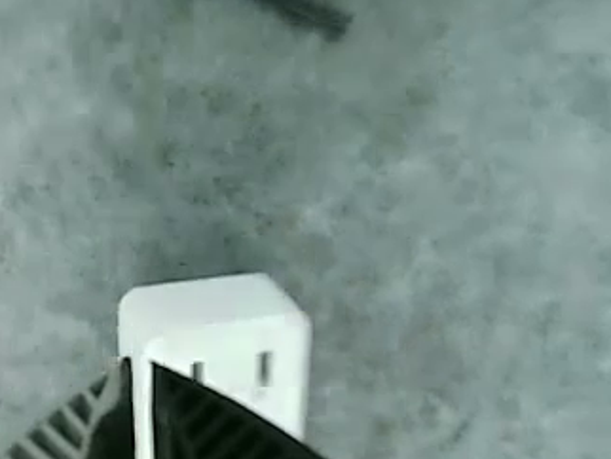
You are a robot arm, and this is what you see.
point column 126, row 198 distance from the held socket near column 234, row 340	3.8 centimetres
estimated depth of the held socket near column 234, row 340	13.1 centimetres
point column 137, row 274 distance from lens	15.8 centimetres
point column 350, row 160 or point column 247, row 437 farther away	Point column 350, row 160
